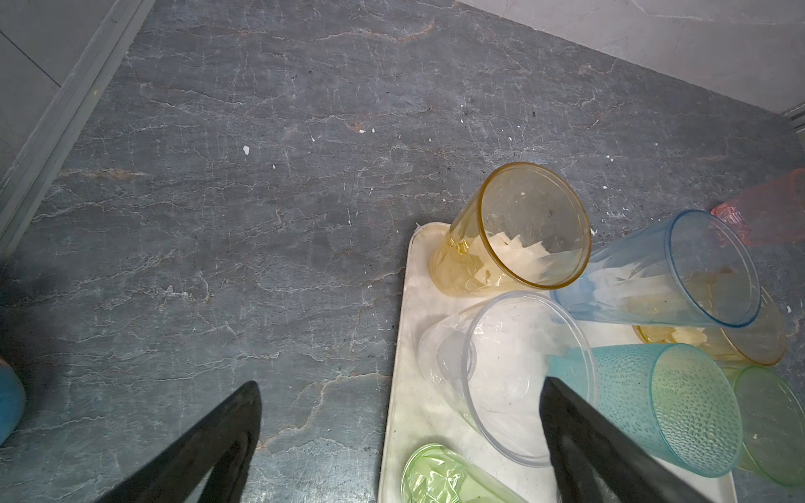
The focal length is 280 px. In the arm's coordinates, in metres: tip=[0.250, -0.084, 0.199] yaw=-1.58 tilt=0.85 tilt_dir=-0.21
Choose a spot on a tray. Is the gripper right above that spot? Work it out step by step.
Tray: at (423, 420)
Where the gripper would land: (358, 371)
Gap right in the image ≈ 0.062 m
Gap up in the image ≈ -0.039 m
Image right, in the arm's axes = (cos(yaw), sin(yaw)) = (cos(-1.58), sin(-1.58)) = (-0.009, -1.000)
Image up, in the arm's axes = (-sin(yaw), cos(yaw)) = (1.000, -0.009)
Move = gap right · image right + gap up · image up = 0.062 · (-0.009, -1.000) + (-0.039) · (1.000, -0.009) = (-0.040, -0.062) m
New position = tip + move = (0.250, -0.084) + (-0.040, -0.062) = (0.210, -0.146) m
Distance to move = √((-0.040)² + (-0.062)²) = 0.074 m
Lined up (within 0.02 m)? 0.074 ≥ 0.02, so no
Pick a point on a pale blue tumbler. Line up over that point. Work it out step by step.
Pale blue tumbler: at (675, 275)
Where the gripper would land: (358, 371)
Gap right in the image ≈ 0.206 m
Gap up in the image ≈ 0.063 m
Image right, in the arm's axes = (cos(yaw), sin(yaw)) = (cos(-1.58), sin(-1.58)) = (-0.009, -1.000)
Image up, in the arm's axes = (-sin(yaw), cos(yaw)) = (1.000, -0.009)
Move = gap right · image right + gap up · image up = 0.206 · (-0.009, -1.000) + 0.063 · (1.000, -0.009) = (0.061, -0.207) m
New position = tip + move = (0.250, -0.084) + (0.061, -0.207) = (0.311, -0.291) m
Distance to move = √(0.061² + (-0.207)²) = 0.216 m
Lined up before the move (within 0.02 m)? 0.216 ≥ 0.02, so no
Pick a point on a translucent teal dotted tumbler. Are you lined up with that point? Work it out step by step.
Translucent teal dotted tumbler: at (666, 397)
Where the gripper would land: (358, 371)
Gap right in the image ≈ 0.207 m
Gap up in the image ≈ -0.013 m
Image right, in the arm's axes = (cos(yaw), sin(yaw)) = (cos(-1.58), sin(-1.58)) = (-0.009, -1.000)
Image up, in the arm's axes = (-sin(yaw), cos(yaw)) = (1.000, -0.009)
Move = gap right · image right + gap up · image up = 0.207 · (-0.009, -1.000) + (-0.013) · (1.000, -0.009) = (-0.015, -0.207) m
New position = tip + move = (0.250, -0.084) + (-0.015, -0.207) = (0.235, -0.291) m
Distance to move = √((-0.015)² + (-0.207)²) = 0.208 m
Lined up (within 0.02 m)? 0.208 ≥ 0.02, so no
